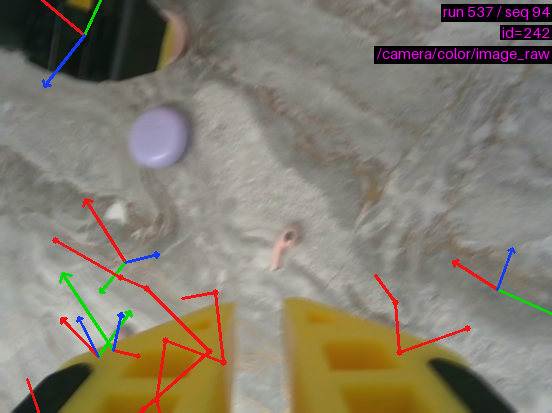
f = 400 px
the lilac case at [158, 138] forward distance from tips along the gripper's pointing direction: 21.7 cm
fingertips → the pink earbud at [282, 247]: 18.2 cm
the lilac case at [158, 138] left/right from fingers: 7.3 cm to the left
